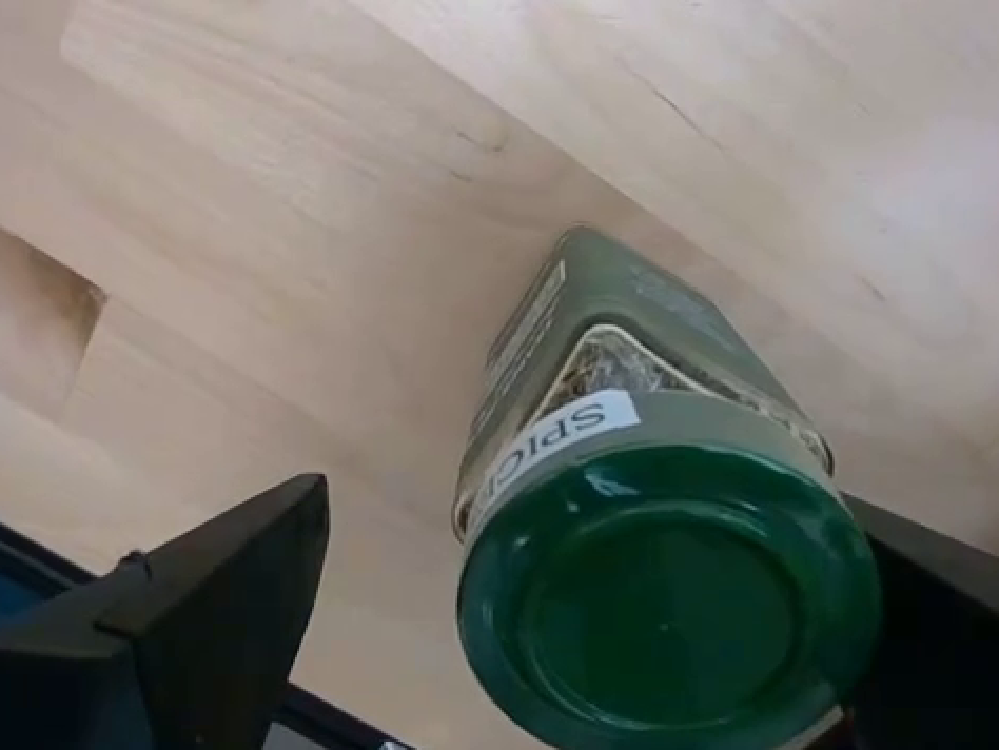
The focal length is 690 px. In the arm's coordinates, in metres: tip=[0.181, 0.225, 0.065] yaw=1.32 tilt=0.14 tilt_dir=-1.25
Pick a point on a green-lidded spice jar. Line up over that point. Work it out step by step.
Green-lidded spice jar: pixel (673, 590)
Going straight down, the gripper lands at: (553, 501)
Offset right in the image ≈ 0.014 m
Offset up in the image ≈ 0.012 m (measured parallel to the ground, though from here the point appears below the landing spot)
Image right, in the arm's axes = (cos(yaw), sin(yaw)) = (cos(1.32), sin(1.32)) = (0.248, 0.969)
Image up, in the arm's axes = (-sin(yaw), cos(yaw)) = (-0.969, 0.248)
Move = offset right × image right + offset up × image up = 0.014 × (0.248, 0.969) + 0.012 × (-0.969, 0.248) = (-0.008, 0.017) m
Goal = tip + move = (0.181, 0.225) + (-0.008, 0.017) = (0.173, 0.242) m
Length of the move = √((-0.008)² + 0.017²) = 0.019 m
Lined up before the move (within 0.02 m)? 0.019 < 0.02, so yes
